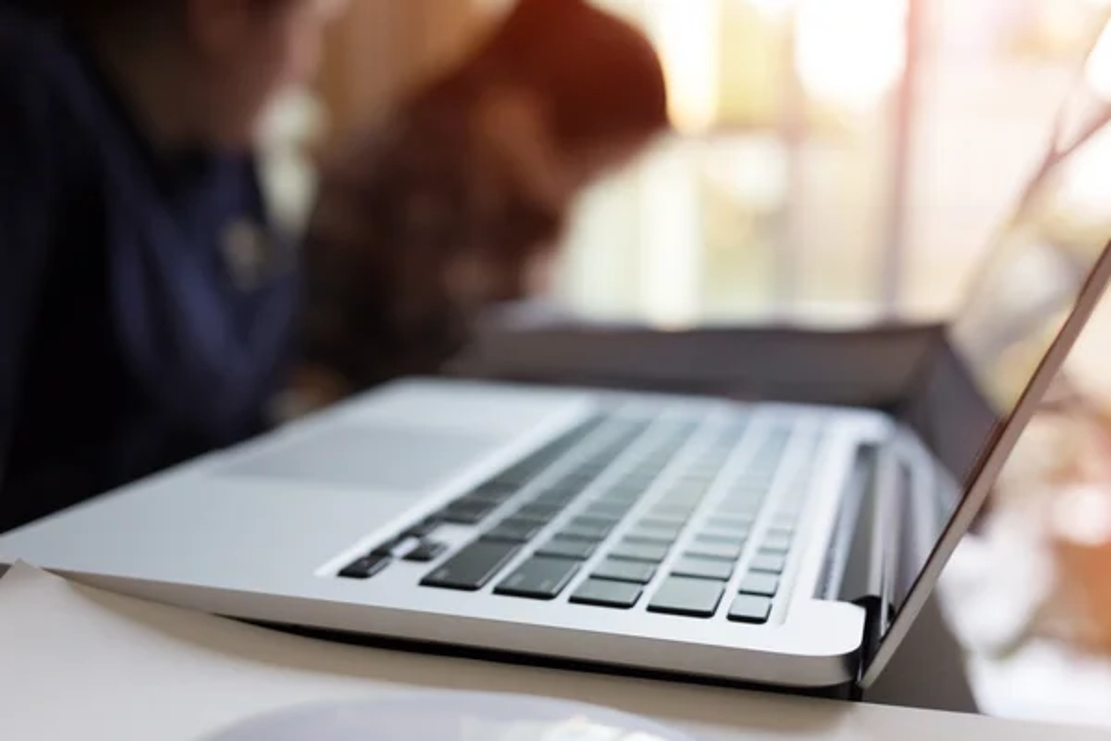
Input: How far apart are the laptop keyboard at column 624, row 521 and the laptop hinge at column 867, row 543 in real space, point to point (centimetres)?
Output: approx. 6.5 cm
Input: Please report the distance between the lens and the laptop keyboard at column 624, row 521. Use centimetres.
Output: approx. 47.0 cm
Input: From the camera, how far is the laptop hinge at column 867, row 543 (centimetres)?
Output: approx. 45.9 cm
